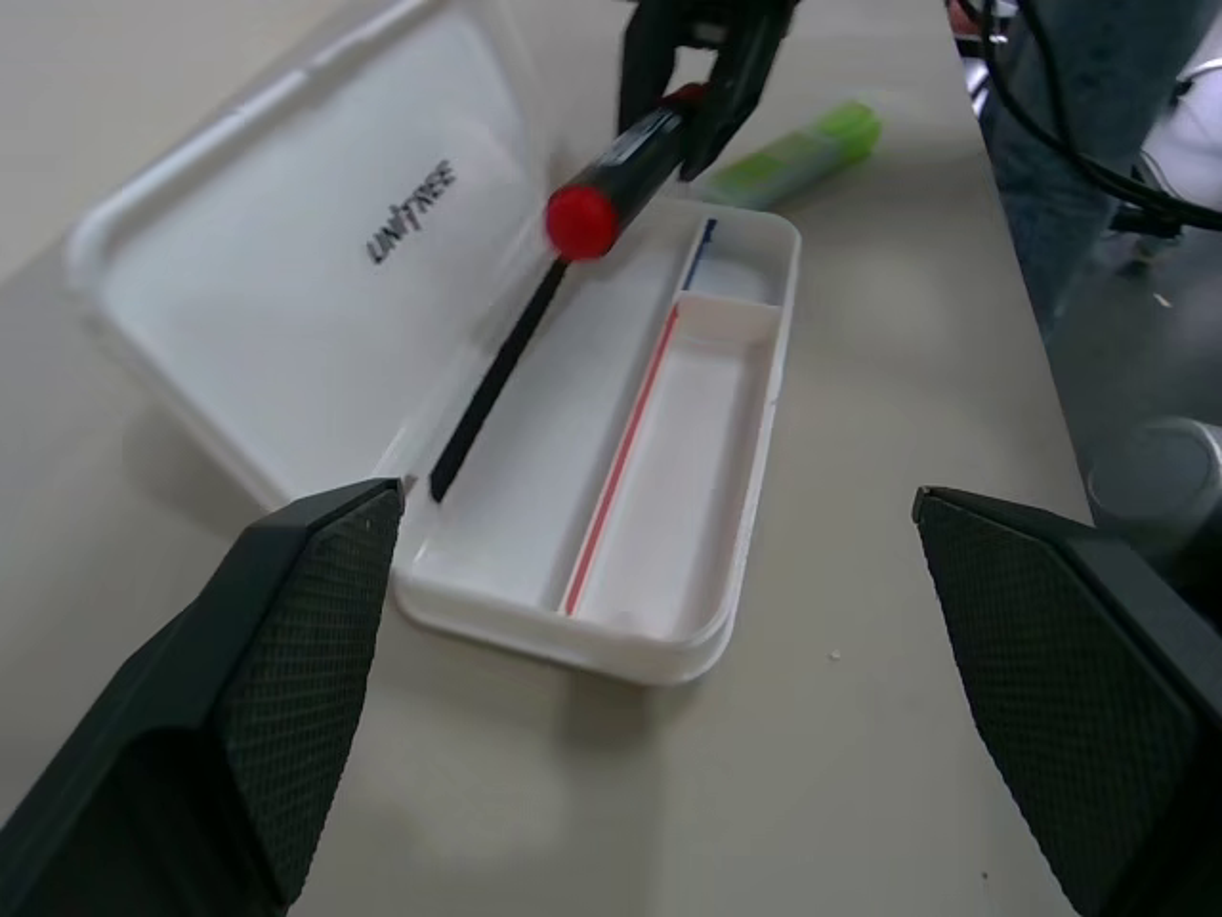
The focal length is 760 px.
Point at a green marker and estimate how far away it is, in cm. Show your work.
Pixel: (842, 138)
Edge pixels: (779, 139), (804, 188)
Span in the image = sqrt((804 - 779)**2 + (188 - 139)**2) = 55 px
Real span ~ 2.5 cm
Depth = focal length * real span / span in the image = 760 * 2.5 / 55 = 34.5 cm
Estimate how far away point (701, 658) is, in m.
0.166
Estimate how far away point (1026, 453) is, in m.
0.228
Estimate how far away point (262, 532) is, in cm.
7.7
